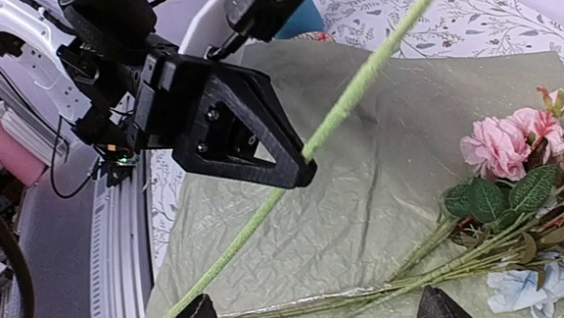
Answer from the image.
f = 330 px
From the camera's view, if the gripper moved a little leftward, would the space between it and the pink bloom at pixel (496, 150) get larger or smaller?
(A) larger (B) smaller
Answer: (A)
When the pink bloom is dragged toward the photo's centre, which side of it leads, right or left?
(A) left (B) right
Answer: (A)
